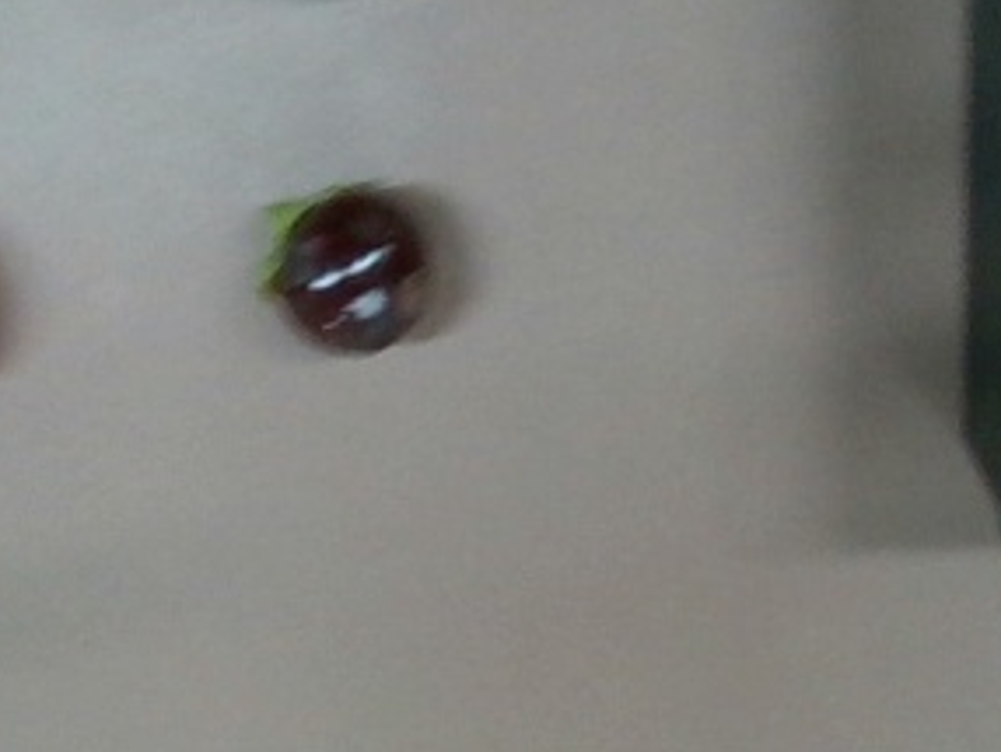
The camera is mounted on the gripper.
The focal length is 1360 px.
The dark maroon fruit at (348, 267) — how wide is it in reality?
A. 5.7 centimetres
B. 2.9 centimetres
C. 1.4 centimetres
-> A
